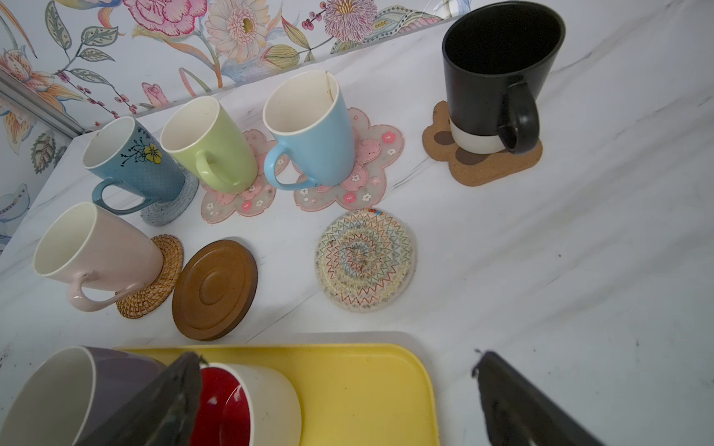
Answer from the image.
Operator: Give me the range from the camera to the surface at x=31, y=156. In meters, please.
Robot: Approximately 0.575 m.
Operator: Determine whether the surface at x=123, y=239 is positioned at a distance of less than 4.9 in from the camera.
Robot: no
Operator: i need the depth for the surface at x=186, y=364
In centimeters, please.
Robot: About 8.6 cm.
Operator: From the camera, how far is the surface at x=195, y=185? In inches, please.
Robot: It's roughly 16.3 in from the lens.
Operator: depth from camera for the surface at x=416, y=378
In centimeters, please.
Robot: About 24.1 cm from the camera.
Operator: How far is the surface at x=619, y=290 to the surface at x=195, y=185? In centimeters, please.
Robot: roughly 49.6 cm
